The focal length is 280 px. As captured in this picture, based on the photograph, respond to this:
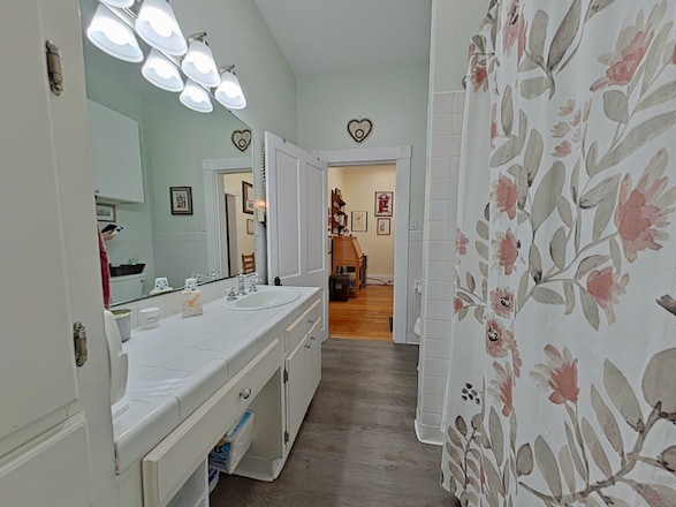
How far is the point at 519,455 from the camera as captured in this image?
69 cm

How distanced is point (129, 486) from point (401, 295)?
2.52 m

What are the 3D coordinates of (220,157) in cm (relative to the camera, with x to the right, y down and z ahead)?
(-70, -58, 170)

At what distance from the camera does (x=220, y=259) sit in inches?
68.4

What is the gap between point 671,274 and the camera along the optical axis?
1.30 ft

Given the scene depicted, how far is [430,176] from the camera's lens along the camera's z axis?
1.48m

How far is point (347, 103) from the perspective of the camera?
2.80 m

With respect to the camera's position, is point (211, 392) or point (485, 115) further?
point (485, 115)

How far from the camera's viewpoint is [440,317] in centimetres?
151

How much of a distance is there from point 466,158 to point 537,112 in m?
0.49

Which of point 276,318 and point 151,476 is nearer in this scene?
point 151,476

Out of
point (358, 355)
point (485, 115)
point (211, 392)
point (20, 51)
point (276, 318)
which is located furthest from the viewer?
point (358, 355)

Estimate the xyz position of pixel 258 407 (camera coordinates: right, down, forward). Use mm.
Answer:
(-384, 753, 1370)

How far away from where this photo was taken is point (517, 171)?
0.73m

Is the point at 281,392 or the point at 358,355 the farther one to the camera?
the point at 358,355

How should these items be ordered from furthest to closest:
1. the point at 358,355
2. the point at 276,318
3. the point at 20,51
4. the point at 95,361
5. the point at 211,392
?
the point at 358,355, the point at 276,318, the point at 211,392, the point at 95,361, the point at 20,51

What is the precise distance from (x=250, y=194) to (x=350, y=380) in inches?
64.9

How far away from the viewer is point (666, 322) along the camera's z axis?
40 cm

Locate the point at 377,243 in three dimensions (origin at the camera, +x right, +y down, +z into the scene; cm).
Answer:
(91, -22, 620)

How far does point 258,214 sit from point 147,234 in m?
0.95

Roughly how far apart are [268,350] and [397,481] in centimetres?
95

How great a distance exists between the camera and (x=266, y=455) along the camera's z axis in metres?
1.38

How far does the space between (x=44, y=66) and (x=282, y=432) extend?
1.49 metres
